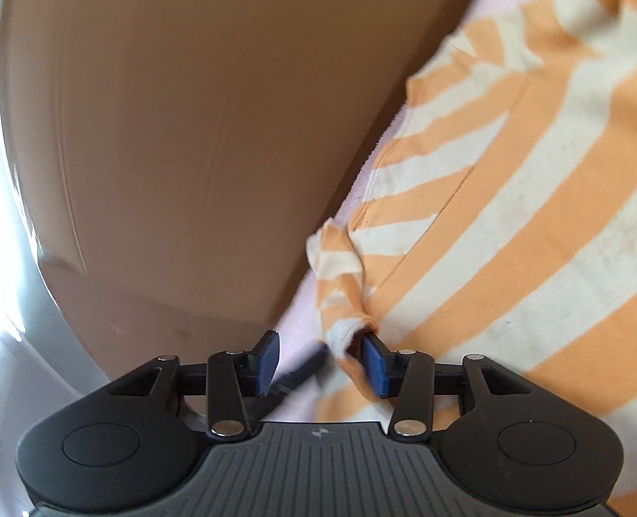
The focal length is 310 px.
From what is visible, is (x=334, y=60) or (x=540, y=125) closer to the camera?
(x=540, y=125)

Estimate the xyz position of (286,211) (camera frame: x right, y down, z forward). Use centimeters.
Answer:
(-3.8, -5.5, 36.3)

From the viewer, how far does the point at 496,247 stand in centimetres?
10.8

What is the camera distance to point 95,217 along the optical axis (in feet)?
1.173

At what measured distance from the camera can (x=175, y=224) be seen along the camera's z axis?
1.220 feet

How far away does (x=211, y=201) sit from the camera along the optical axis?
34.7 centimetres

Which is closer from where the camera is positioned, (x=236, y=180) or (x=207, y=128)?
(x=207, y=128)

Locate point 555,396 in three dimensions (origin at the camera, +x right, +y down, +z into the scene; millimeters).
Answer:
(64, 36, 59)

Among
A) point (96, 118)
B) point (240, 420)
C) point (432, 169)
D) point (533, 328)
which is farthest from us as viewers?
point (96, 118)

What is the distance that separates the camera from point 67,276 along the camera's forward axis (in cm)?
47.4

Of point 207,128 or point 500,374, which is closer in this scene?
point 500,374

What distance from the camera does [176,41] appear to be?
0.206 metres

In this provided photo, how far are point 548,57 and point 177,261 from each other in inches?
18.33

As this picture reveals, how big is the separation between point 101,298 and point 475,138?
2.215ft

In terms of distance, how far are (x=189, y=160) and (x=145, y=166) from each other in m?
0.059

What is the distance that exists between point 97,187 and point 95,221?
67mm

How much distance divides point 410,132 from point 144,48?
0.251 metres

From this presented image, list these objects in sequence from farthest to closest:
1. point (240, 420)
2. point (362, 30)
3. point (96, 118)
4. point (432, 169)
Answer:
1. point (96, 118)
2. point (362, 30)
3. point (432, 169)
4. point (240, 420)

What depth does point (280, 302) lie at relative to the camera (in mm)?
503

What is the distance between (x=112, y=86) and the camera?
22.9 centimetres

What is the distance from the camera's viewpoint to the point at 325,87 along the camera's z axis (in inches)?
9.92

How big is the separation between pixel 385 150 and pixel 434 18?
0.139m

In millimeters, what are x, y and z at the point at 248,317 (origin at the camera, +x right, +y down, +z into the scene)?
(-125, 105, 538)
